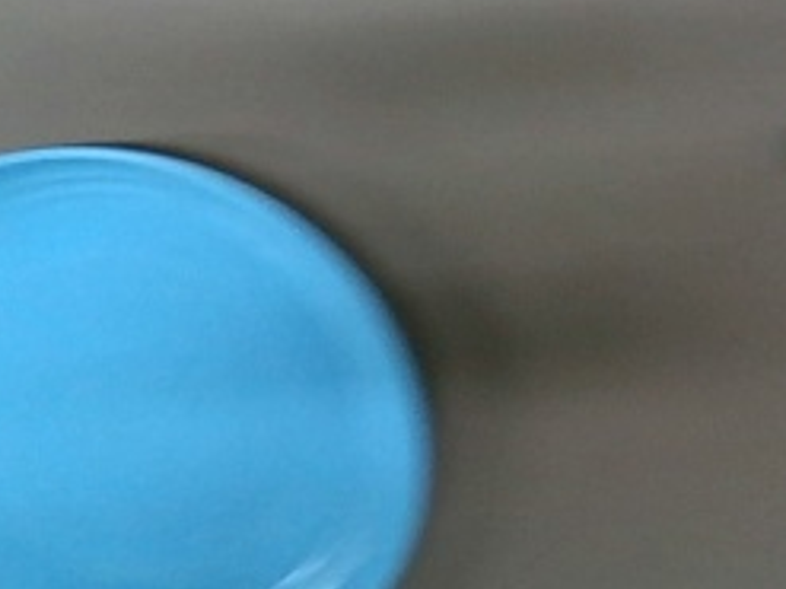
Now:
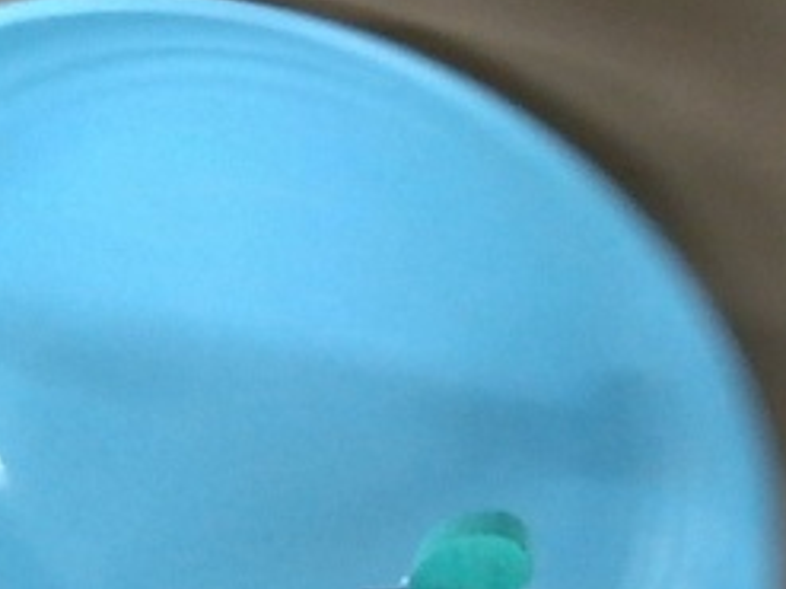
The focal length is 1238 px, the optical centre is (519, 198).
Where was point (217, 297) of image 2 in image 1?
[93, 320]
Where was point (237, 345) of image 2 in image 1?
[113, 344]
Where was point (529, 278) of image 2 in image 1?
[251, 245]
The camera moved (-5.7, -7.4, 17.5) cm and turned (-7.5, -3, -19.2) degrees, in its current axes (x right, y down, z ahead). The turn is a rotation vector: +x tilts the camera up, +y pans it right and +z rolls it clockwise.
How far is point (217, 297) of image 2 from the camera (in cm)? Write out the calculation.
Match in image 1: (93, 320)
Lens distortion: small
With the camera's turn undone = (93, 320) rotated by (7.5, 3, 19.2) degrees = (173, 26)
Disparity in y = 26 − 297 = -271 px
Pixels from centre = 26 − 198 = -172 px
Depth = (focal length × move down − pixels from centre × move ahead) / disparity = (1238 × (-7.4) − (-172) × 17.5) / (-271) = (-9161.2 − (-3010)) / (-271) = -6151.2 / (-271) = 22.7 cm
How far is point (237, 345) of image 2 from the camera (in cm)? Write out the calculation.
Match in image 1: (113, 344)
Lens distortion: small
With the camera's turn undone = (113, 344) rotated by (7.5, 3, 19.2) degrees = (184, 55)
Disparity in y = 55 − 345 = -290 px
Pixels from centre = 55 − 198 = -143 px
Depth = (focal length × move down − pixels from centre × move ahead) / disparity = (1238 × (-7.4) − (-143) × 17.5) / (-290) = (-9161.2 − (-2502.5)) / (-290) = -6658.7 / (-290) = 23.0 cm
